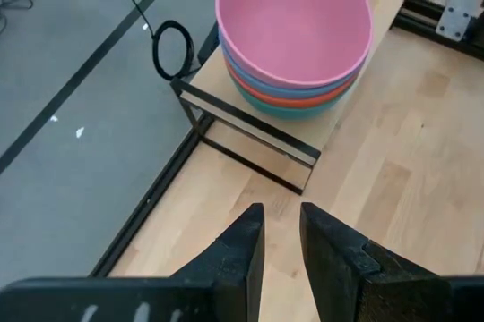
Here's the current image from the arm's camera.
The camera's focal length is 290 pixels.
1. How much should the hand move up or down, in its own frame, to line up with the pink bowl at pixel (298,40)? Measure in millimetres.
up by 75 mm
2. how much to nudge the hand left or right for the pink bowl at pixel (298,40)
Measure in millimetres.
right by 33 mm
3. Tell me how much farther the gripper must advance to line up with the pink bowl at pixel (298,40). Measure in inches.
10.4 in
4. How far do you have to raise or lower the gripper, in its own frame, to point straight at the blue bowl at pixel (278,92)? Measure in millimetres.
up by 25 mm
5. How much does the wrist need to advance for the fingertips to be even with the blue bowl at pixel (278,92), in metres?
0.182 m
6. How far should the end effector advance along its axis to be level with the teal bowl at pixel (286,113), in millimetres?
210 mm
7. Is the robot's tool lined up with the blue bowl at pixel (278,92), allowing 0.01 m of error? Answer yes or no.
no
